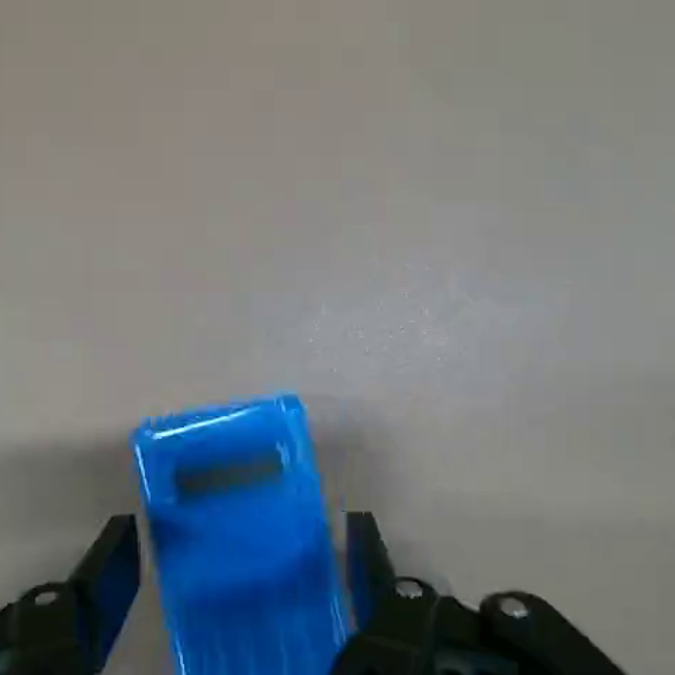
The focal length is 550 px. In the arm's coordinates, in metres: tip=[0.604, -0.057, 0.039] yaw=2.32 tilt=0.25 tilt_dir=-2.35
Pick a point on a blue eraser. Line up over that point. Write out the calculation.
Blue eraser: at (238, 522)
Going straight down, the gripper lands at: (246, 530)
Offset right in the image ≈ -0.002 m
Offset up in the image ≈ 0.003 m
Image right, in the arm's axes = (cos(yaw), sin(yaw)) = (cos(2.32), sin(2.32)) = (-0.681, 0.732)
Image up, in the arm's axes = (-sin(yaw), cos(yaw)) = (-0.732, -0.681)
Move = offset right × image right + offset up × image up = -0.002 × (-0.681, 0.732) + 0.003 × (-0.732, -0.681) = (-0.001, -0.004) m
Target = tip + move = (0.604, -0.057) + (-0.001, -0.004) = (0.603, -0.061) m
Distance to move = √((-0.001)² + (-0.004)²) = 0.004 m
Already lined up (within 0.02 m)? 0.004 < 0.02, so yes
